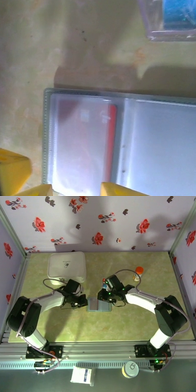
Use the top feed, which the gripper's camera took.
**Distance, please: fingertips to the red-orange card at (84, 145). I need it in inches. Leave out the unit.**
3.1

